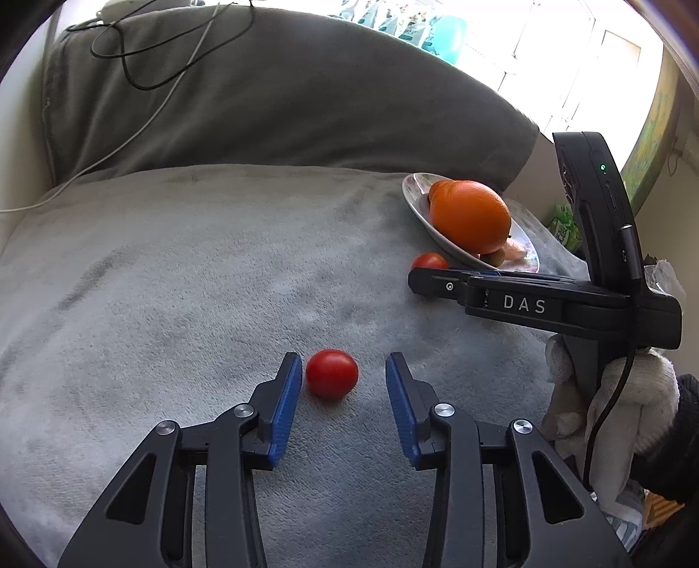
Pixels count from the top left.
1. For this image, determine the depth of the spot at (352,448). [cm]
10.9
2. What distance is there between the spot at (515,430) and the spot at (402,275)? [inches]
6.0
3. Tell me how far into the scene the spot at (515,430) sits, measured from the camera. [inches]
2.4
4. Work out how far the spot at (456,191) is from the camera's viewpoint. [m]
0.196
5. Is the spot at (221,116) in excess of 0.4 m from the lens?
no
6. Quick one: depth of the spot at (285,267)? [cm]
17.7
